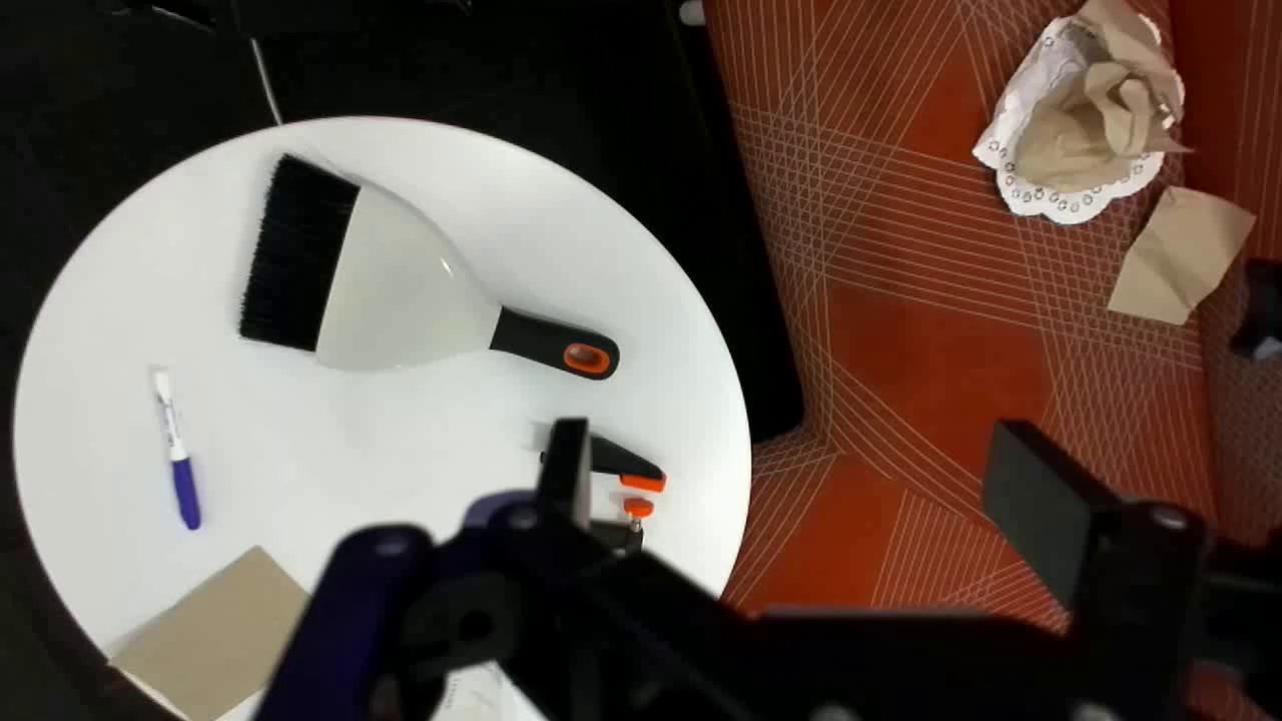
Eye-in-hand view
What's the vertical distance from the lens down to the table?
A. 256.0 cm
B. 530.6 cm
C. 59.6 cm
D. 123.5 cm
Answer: C. 59.6 cm
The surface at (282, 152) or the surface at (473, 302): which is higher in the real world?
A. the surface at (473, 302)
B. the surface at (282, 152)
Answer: A. the surface at (473, 302)
